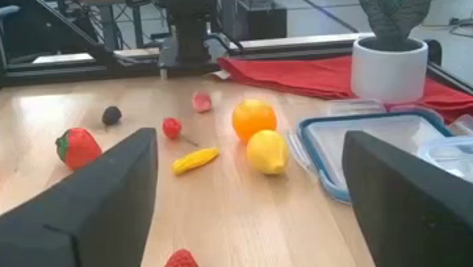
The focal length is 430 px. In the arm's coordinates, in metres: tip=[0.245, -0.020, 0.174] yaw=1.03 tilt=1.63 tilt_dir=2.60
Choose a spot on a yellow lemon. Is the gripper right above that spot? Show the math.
Yellow lemon: at (268, 145)
Where the gripper would land: below the picture
Gap right in the picture ≈ 0.039 m
Gap up in the picture ≈ 0.299 m
Picture right, in the arm's axes = (cos(yaw), sin(yaw)) = (cos(1.03), sin(1.03)) = (0.515, 0.857)
Picture up, in the arm's axes = (-sin(yaw), cos(yaw)) = (-0.857, 0.515)
Move = gap right * picture right + gap up * picture up = 0.039 * (0.515, 0.857) + 0.299 * (-0.857, 0.515) = (-0.236, 0.187) m
New position = tip + move = (0.245, -0.020) + (-0.236, 0.187) = (0.009, 0.167) m
Distance to move = sqrt((-0.236)^2 + 0.187^2) = 0.301 m
Lined up (within 0.02 m)? 0.301 >= 0.02, so no
